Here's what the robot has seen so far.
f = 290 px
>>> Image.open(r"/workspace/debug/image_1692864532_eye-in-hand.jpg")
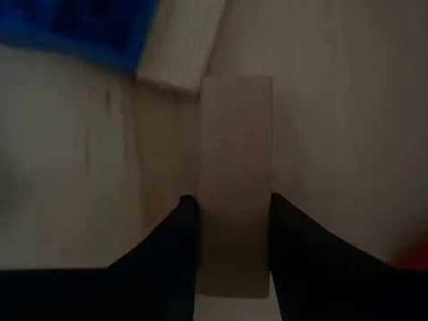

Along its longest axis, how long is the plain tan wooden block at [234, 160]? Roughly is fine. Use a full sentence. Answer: A ruler laid along the plain tan wooden block at [234, 160] would read about 0.07 meters.
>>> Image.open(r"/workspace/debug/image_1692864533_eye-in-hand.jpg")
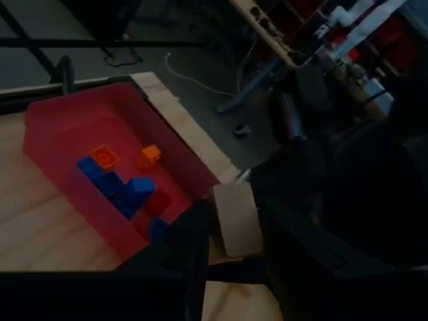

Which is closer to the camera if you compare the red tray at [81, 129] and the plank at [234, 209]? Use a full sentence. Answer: Of the red tray at [81, 129] and the plank at [234, 209], the shallower in depth is the plank.
